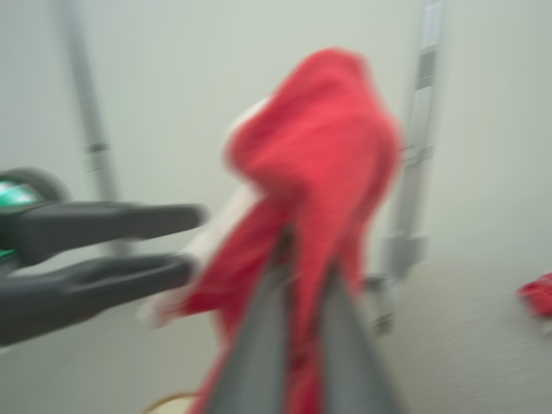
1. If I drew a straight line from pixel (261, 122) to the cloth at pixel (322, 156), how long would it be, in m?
About 0.024 meters apart.
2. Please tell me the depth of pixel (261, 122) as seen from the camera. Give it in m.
Its depth is about 0.093 meters.
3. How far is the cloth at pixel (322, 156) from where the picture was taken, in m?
About 0.084 meters from the camera.
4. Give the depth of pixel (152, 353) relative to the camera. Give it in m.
Depth: 0.771 meters.
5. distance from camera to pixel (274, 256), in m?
Depth: 0.091 meters.
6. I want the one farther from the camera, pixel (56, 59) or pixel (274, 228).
Pixel (56, 59) is the more distant one.
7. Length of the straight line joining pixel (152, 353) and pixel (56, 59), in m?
Just about 0.827 meters.
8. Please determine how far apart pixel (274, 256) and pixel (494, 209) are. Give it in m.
My estimate is 0.915 meters.
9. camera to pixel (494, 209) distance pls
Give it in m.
0.760 meters or so.
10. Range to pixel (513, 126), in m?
Looks like 0.685 meters.
